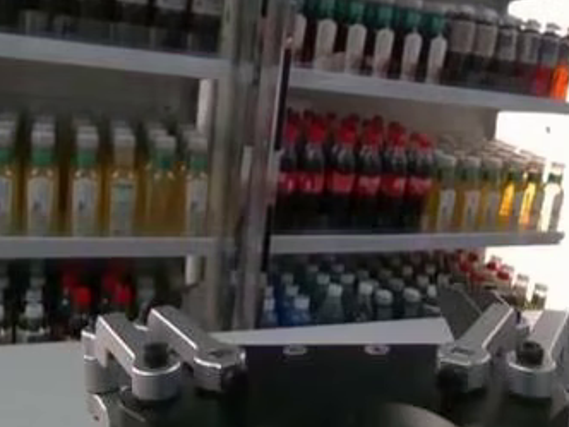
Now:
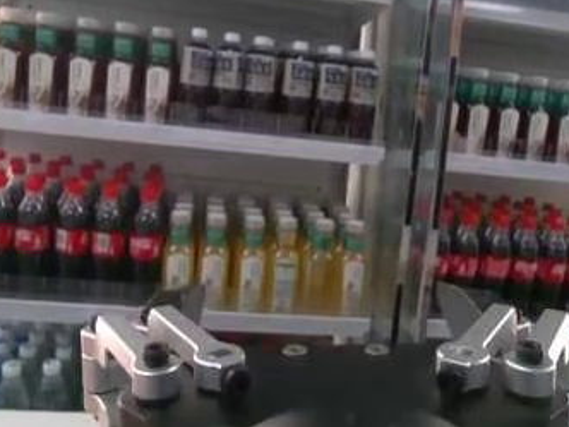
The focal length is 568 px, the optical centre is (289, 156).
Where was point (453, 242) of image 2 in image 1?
[299, 159]
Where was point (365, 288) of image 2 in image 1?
[210, 208]
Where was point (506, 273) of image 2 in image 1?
[350, 188]
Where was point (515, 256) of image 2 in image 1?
[358, 172]
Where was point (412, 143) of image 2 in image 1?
[254, 58]
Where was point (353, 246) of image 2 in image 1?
[197, 164]
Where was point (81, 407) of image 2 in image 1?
out of view
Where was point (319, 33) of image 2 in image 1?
out of view
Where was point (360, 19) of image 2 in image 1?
out of view
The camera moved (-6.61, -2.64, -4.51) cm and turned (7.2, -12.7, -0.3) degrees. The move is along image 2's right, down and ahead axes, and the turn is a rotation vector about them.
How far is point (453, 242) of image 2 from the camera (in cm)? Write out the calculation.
Same point in image 1: (299, 159)
Lens distortion: small
Without the rotation = (299, 159) rotated by (-7.2, 12.7, 0.3) degrees = (428, 233)
Parallax in x = 428 - 453 = -25 px
Pixels from centre = 428 - 289 = 139 px
Depth = (focal length · move right - pixels from centre · move ahead) / parallax = (568 · (-6.61) - 139 · (-4.51)) / (-25) = (-3754.48 - (-626.89)) / (-25) = -3127.59 / (-25) = 125.1 cm
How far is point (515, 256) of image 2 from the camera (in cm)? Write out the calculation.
Same point in image 1: (358, 172)
Lens distortion: small
Without the rotation = (358, 172) rotated by (-7.2, 12.7, 0.3) degrees = (493, 248)
Parallax in x = 493 - 515 = -22 px
Pixels from centre = 493 - 289 = 204 px
Depth = (focal length · move right - pixels from centre · move ahead) / parallax = (568 · (-6.61) - 204 · (-4.51)) / (-22) = (-3754.48 - (-920.04)) / (-22) = -2834.44 / (-22) = 128.8 cm
